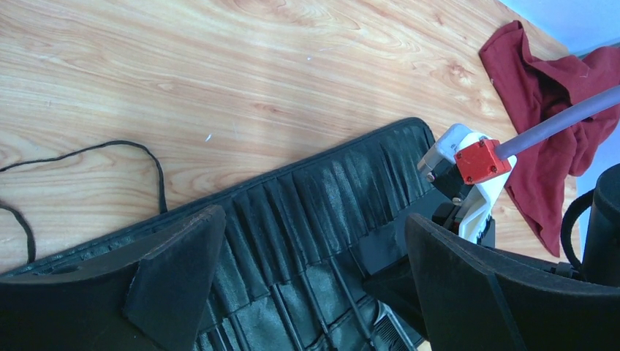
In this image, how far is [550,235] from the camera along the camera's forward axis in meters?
0.507

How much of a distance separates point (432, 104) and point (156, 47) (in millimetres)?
308

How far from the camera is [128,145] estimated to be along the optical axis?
8.59 inches

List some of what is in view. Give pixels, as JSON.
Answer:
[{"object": "thin black cord", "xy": [118, 142]}]

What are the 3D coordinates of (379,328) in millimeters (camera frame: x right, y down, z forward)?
(62, 146, 307)

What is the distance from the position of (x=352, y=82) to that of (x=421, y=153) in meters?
0.115

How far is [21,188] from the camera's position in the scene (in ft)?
0.615

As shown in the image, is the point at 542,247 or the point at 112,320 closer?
the point at 112,320

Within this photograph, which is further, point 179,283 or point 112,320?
point 179,283

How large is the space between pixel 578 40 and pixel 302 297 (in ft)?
2.411

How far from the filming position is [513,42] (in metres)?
0.492

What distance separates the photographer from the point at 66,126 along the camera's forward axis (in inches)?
7.92

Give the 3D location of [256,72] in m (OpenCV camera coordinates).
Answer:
(-0.051, -0.092, 0.273)

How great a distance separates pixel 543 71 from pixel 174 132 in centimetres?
53.3

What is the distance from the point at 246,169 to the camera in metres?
0.260

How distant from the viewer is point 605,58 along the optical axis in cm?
50.7

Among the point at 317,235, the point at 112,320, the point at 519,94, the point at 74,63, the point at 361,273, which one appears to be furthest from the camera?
the point at 519,94

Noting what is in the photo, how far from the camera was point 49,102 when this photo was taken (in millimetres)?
198
